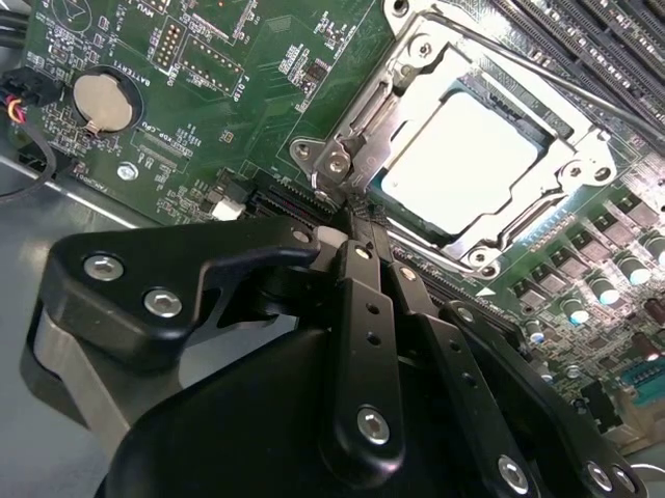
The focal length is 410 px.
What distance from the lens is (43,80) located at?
0.139 metres

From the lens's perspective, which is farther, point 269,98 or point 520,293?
point 520,293

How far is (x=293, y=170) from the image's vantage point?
0.511 ft

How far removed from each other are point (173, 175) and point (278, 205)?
0.043 meters

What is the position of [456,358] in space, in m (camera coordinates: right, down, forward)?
(0.027, 0.024, 0.089)

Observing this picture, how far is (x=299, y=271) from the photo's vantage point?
107 mm

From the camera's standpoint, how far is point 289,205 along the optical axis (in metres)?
0.161

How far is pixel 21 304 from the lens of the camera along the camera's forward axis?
0.172 m

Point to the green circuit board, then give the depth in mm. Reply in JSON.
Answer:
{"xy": [208, 125], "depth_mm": 148}

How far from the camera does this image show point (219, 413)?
6.1 cm

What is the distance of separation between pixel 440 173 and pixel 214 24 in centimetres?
8.8

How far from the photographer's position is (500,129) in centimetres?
13.4

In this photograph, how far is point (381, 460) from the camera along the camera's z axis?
0.059 m

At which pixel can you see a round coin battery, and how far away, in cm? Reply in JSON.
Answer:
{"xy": [105, 100], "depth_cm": 13.8}

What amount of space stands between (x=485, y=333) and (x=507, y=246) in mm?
63

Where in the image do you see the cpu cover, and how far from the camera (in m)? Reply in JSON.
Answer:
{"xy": [578, 166], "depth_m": 0.141}

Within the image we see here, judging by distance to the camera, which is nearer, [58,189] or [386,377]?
[386,377]

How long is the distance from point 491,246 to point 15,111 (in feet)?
0.569

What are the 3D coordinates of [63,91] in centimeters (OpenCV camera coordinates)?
(-9.4, -5.5, 14.4)

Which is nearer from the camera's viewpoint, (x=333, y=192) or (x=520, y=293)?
(x=333, y=192)
